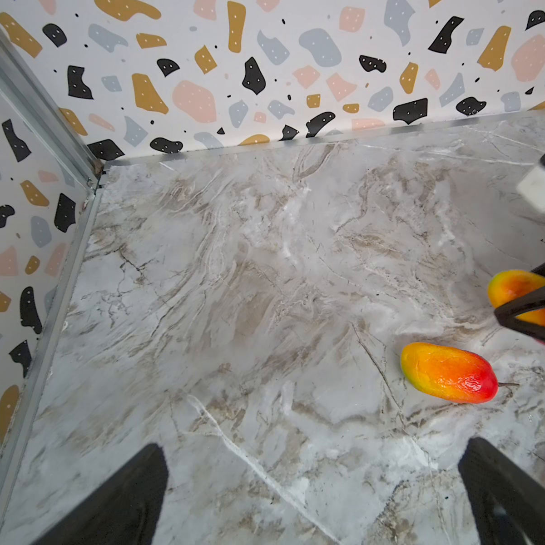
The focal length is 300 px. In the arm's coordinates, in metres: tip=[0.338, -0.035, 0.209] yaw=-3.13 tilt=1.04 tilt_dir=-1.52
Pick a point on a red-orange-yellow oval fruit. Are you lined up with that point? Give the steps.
Red-orange-yellow oval fruit: at (450, 373)
Where the gripper would land if it went straight down: (323, 483)
Gap right in the image ≈ 0.111 m
Gap up in the image ≈ 0.073 m
Image right, in the arm's axes = (cos(yaw), sin(yaw)) = (cos(-3.13), sin(-3.13)) = (-1.000, -0.012)
Image up, in the arm's axes = (-sin(yaw), cos(yaw)) = (0.012, -1.000)
Move = gap right · image right + gap up · image up = 0.111 · (-1.000, -0.012) + 0.073 · (0.012, -1.000) = (-0.110, -0.074) m
New position = tip + move = (0.338, -0.035) + (-0.110, -0.074) = (0.228, -0.109) m
Length of the move = √((-0.110)² + (-0.074)²) = 0.133 m
Lined up (within 0.02 m)? 0.133 ≥ 0.02, so no
